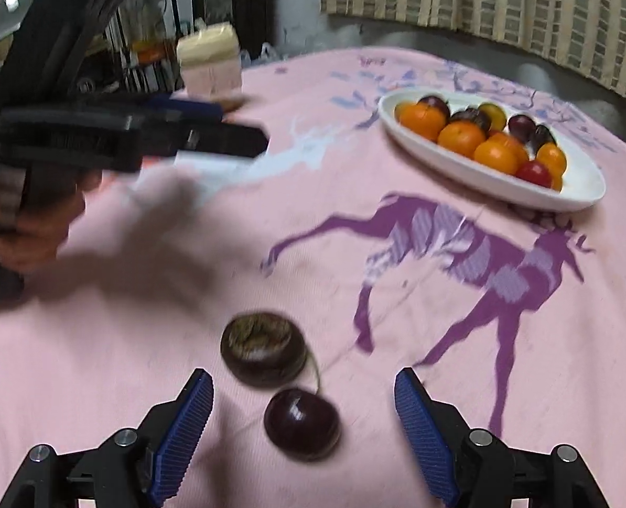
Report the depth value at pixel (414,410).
9 centimeters

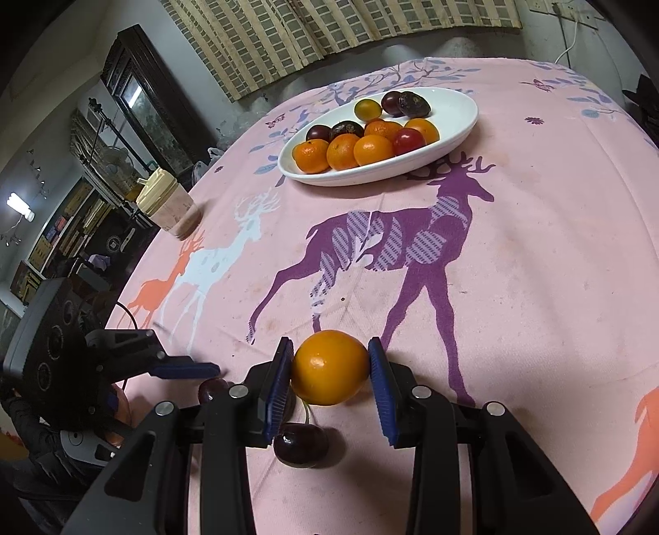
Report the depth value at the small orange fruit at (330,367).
11 centimeters

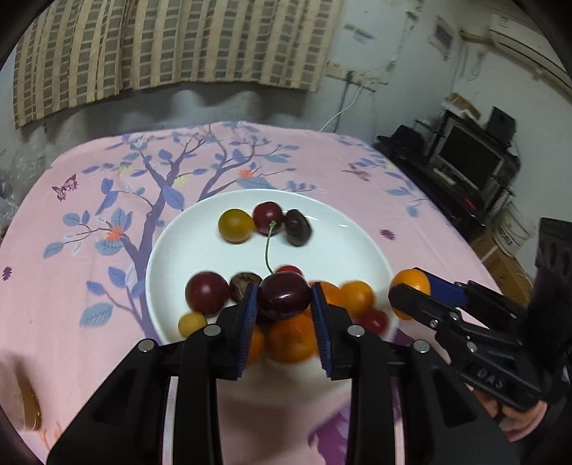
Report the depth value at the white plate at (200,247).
23 centimeters

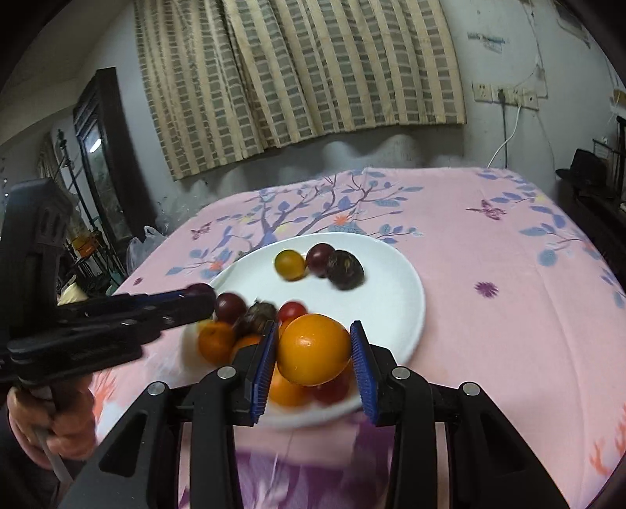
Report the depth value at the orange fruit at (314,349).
11 centimeters

